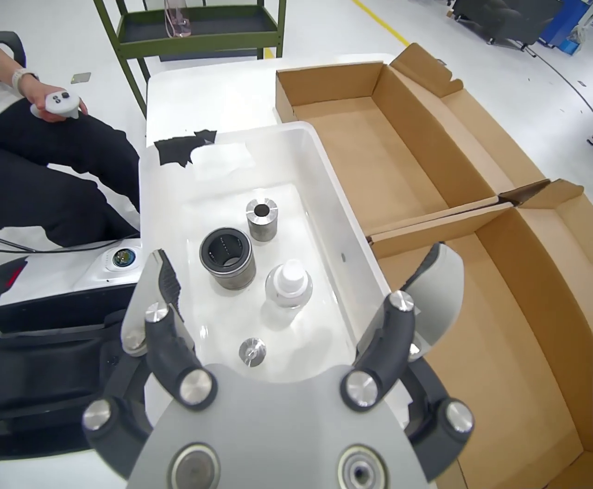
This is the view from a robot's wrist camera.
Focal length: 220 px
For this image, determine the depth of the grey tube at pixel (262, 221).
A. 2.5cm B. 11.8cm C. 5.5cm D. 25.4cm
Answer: D
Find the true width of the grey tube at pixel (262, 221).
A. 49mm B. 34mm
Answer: B
